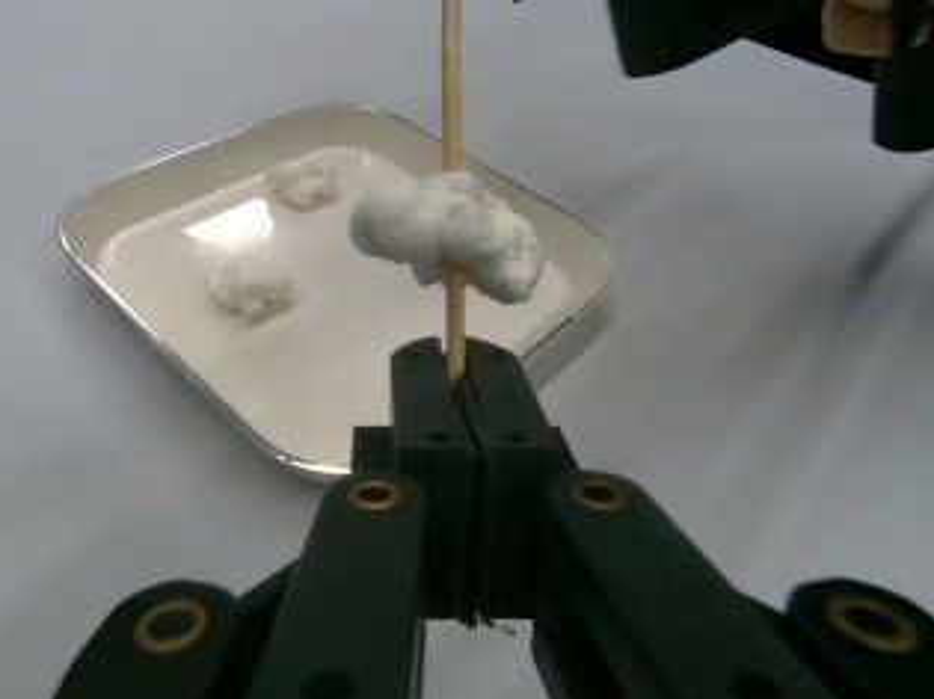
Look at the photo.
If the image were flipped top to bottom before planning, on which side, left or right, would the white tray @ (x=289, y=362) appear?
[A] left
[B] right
[A] left
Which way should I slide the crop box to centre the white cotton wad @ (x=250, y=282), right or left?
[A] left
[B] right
[A] left
